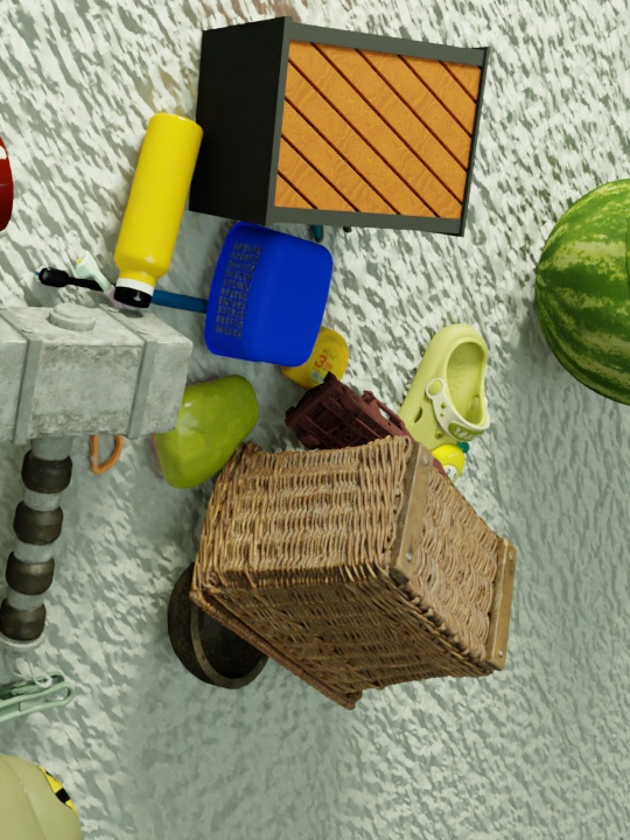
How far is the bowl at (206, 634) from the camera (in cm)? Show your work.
Edge pixels: (174, 583), (254, 679)
Actual size parallel to the image plane ≈ 11.1 cm
Size in pixels = √((254 - 174)² + (679 - 583)²) = 125 px
Focal length ≈ 1070 px
Distance from the camera = focal length × actual size / size in pixels = 1070 × 11.1 / 125 = 95.0 cm
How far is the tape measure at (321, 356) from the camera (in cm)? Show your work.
Edge pixels: (344, 337), (297, 385)
Actual size parallel to the image plane ≈ 6.1 cm
Size in pixels = √((344 - 297)² + (385 - 337)²) = 67 px
Distance from the camera = focal length × actual size / size in pixels = 1070 × 6.1 / 67 = 97.4 cm
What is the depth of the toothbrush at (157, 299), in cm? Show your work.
Edge pixels: (35, 274), (207, 305)
Actual size parallel to the image plane ≈ 14.0 cm
Size in pixels = √((207 - 35)² + (305 - 274)²) = 175 px
Distance from the camera = focal length × actual size / size in pixels = 1070 × 14.0 / 175 = 85.6 cm
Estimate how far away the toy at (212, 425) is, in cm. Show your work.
Edge pixels: (246, 378), (164, 479)
Actual size parallel to the image plane ≈ 11.0 cm
Size in pixels = √((246 - 164)² + (479 - 378)²) = 130 px
Distance from the camera = focal length × actual size / size in pixels = 1070 × 11.0 / 130 = 90.5 cm
